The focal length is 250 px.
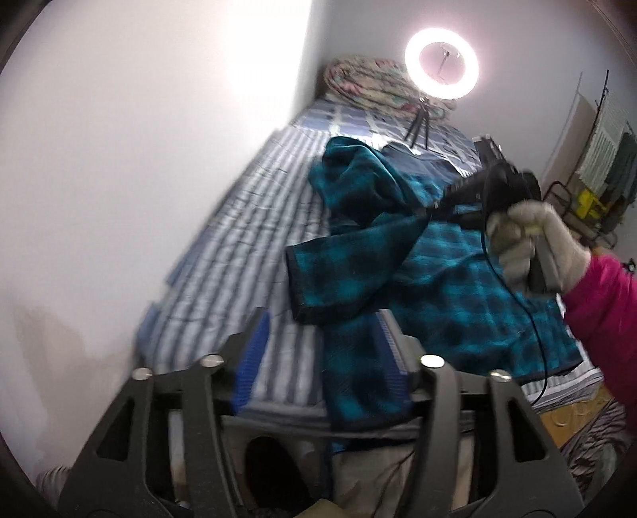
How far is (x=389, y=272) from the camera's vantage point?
12.04 inches

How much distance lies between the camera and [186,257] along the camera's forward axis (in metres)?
0.30

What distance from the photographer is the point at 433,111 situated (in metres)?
1.12

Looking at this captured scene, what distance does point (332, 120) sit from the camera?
2.814ft

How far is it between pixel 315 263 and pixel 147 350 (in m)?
0.23

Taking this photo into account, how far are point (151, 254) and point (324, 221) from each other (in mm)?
276

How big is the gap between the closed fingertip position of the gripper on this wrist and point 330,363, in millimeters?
119

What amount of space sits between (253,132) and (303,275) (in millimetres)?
359

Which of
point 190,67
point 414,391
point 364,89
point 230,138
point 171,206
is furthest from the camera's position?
point 364,89

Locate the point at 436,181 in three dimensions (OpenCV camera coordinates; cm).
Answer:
(30.1, -18.7, 56.5)

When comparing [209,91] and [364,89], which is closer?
[209,91]

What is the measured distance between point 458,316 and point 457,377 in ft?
0.92

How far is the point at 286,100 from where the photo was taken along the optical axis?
63.2 centimetres

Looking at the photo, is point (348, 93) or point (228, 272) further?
point (348, 93)

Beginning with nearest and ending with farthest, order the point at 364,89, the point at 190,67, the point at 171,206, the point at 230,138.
the point at 190,67, the point at 171,206, the point at 230,138, the point at 364,89

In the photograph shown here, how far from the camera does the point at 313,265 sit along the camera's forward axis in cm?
31.1

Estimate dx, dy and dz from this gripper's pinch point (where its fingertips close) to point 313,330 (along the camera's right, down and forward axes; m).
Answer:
(-0.008, 0.053, 0.141)

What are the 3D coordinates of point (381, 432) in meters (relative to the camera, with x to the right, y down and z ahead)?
(0.062, 0.181, 0.195)

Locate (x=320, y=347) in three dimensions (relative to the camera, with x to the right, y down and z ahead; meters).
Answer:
(0.000, 0.104, 0.257)

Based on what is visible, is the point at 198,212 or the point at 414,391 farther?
the point at 198,212

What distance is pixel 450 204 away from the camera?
0.848ft

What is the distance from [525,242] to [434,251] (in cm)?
22.5

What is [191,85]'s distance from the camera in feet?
0.68

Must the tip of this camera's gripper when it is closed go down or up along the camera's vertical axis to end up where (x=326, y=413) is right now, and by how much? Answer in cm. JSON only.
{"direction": "down", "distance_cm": 11.3}

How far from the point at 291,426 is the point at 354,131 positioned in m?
0.85

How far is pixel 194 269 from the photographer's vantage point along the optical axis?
29.2 cm

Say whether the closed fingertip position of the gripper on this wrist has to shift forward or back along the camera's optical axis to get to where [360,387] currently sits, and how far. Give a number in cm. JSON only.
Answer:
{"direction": "forward", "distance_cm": 7.3}
